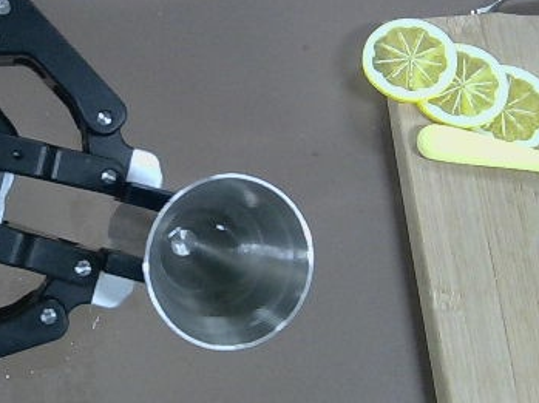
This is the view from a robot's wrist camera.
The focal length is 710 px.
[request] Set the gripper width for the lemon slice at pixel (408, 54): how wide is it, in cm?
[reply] 5.8 cm
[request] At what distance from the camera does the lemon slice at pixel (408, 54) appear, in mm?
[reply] 457 mm
